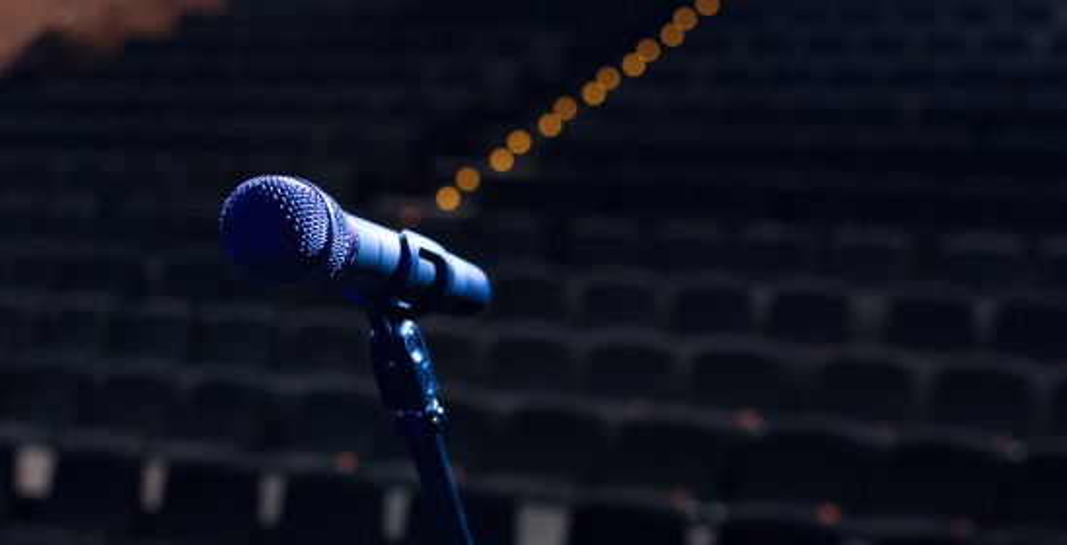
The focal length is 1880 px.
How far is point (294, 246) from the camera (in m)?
0.850
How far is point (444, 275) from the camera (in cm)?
94.9
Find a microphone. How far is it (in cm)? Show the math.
Pixel: (341, 252)
Edges: (222, 211), (487, 298)
Span in the image = √((487 - 222)² + (298 - 211)²) = 279 px
Actual span ≈ 12.9 cm
Depth = focal length · actual span / span in the image = 1880 · 12.9 / 279 = 86.9 cm
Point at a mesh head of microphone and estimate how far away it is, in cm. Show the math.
Pixel: (285, 232)
Edges: (222, 209), (347, 255)
Span in the image = √((347 - 222)² + (255 - 209)²) = 133 px
Actual span ≈ 6.1 cm
Depth = focal length · actual span / span in the image = 1880 · 6.1 / 133 = 86.2 cm
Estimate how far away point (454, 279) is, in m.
0.958
